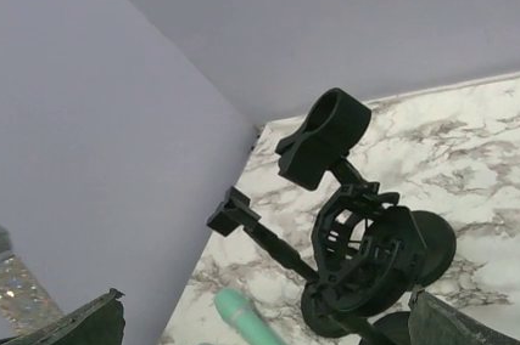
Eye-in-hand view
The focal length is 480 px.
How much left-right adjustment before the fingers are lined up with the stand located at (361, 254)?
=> Right by 6.1cm
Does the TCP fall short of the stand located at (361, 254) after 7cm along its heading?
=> Yes
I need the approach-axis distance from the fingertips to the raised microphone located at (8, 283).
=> 15.0cm
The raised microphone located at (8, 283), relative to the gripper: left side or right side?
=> Left
